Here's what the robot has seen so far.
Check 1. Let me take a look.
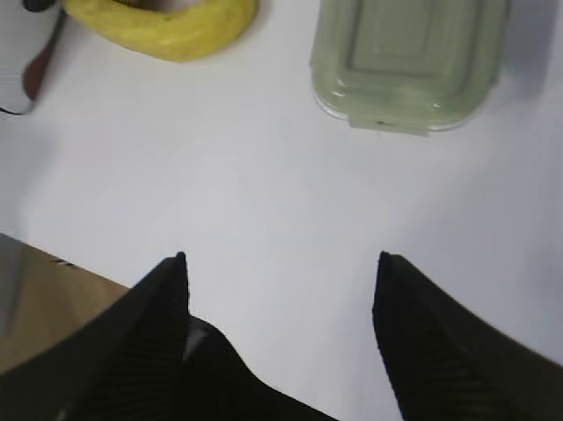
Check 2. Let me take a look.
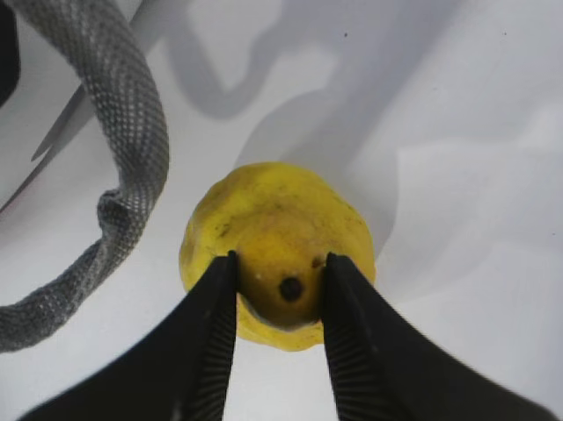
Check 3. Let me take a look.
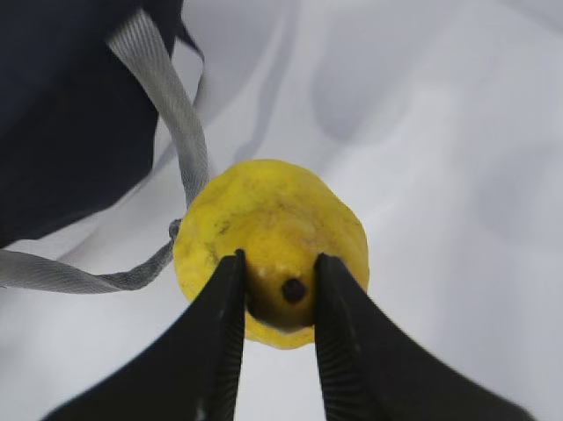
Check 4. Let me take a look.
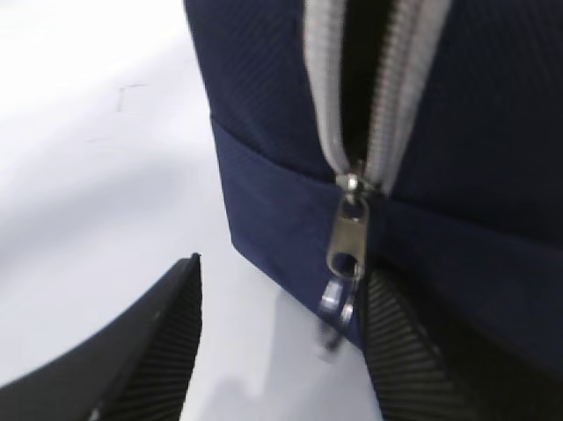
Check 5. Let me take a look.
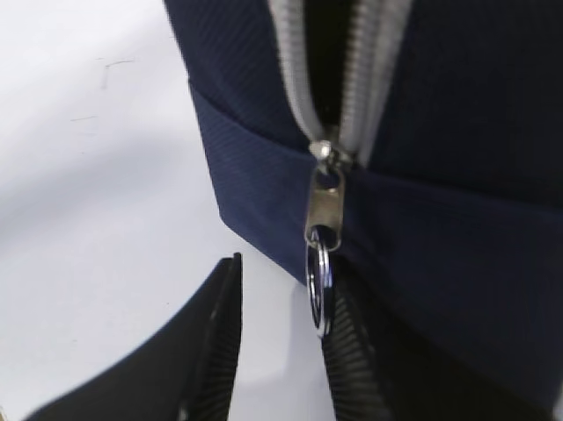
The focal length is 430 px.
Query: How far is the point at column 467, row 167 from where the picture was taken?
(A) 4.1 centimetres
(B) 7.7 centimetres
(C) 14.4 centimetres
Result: B
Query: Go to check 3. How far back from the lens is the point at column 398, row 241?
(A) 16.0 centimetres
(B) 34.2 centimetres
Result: B
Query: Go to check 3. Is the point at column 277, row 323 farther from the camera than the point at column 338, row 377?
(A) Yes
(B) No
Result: A
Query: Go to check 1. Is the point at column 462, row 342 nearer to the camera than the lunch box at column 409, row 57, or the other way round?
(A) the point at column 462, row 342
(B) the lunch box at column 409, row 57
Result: A
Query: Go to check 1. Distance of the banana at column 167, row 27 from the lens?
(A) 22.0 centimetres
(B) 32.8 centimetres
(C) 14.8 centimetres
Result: B
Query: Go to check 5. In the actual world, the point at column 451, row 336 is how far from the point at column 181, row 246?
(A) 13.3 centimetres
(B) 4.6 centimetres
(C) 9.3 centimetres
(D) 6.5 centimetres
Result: A
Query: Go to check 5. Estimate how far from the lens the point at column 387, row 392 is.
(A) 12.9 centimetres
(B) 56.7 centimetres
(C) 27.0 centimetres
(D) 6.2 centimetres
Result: D
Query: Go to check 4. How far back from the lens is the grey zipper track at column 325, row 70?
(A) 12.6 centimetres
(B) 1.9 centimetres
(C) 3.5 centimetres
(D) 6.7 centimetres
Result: D
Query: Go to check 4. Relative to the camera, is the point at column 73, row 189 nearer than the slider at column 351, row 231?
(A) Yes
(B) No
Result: B
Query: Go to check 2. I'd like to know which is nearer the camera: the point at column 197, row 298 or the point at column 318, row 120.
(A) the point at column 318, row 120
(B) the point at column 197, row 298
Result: B
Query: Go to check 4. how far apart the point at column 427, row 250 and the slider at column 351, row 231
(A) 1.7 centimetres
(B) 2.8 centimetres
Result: A
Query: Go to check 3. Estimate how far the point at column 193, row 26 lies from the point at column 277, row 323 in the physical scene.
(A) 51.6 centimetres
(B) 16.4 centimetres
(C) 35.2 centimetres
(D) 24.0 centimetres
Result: C
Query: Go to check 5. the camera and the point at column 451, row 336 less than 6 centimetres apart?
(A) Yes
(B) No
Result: B
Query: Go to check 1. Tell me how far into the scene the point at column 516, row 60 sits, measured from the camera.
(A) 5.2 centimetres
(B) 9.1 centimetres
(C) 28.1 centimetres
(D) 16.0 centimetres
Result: C
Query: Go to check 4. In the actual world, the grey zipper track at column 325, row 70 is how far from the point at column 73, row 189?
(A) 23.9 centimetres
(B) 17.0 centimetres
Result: A
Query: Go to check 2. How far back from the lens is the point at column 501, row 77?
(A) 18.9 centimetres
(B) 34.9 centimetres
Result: A
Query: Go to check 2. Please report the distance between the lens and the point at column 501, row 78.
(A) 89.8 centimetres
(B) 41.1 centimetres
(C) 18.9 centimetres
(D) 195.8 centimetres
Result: C
